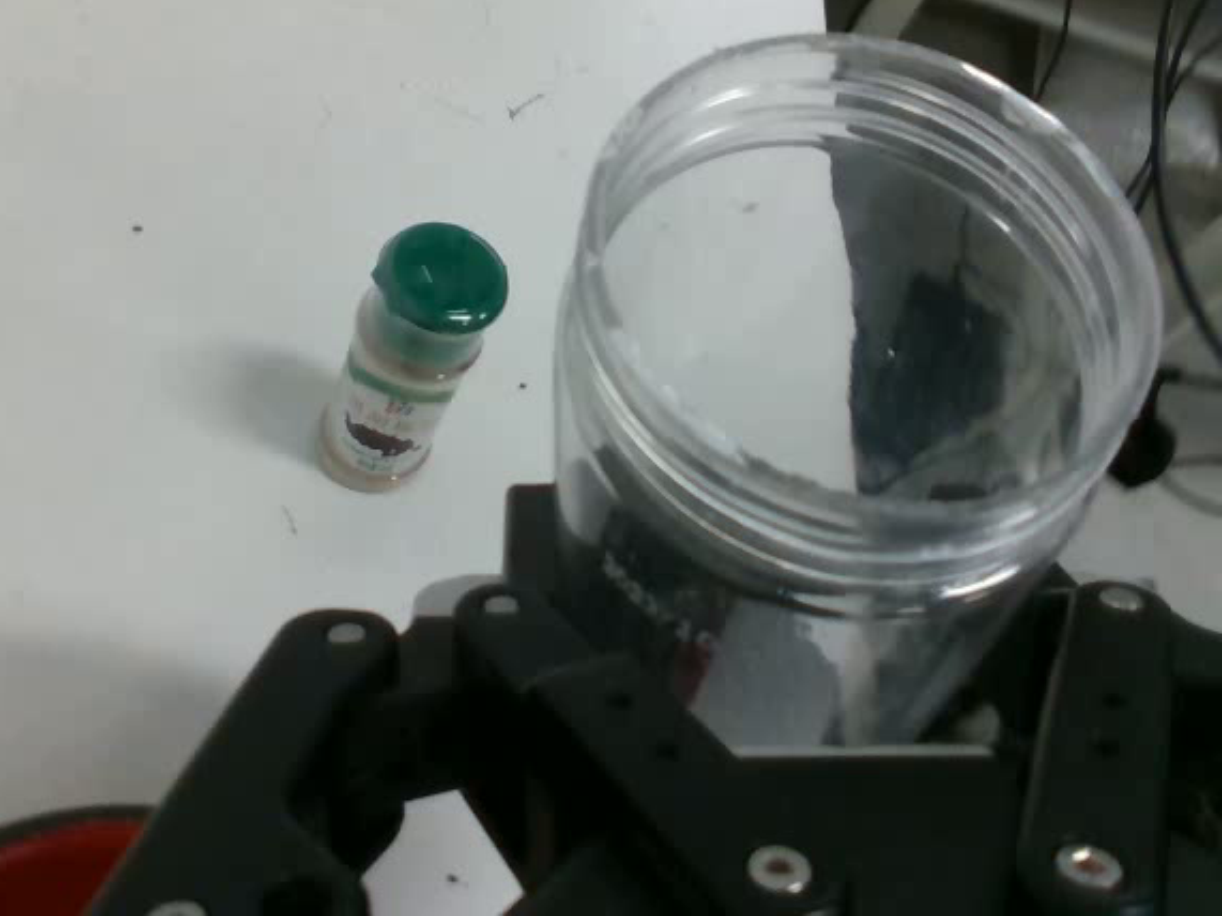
3 inches of clearance, enough for the jar seen at [439, 289]?
Answer: yes
Next, the distance between the red bowl seen at [46, 863] and the jar seen at [439, 289].
Answer: approx. 6.7 inches
Of the jar seen at [439, 289] and the red bowl seen at [46, 863], which is a longer way from the camera?
Answer: the jar
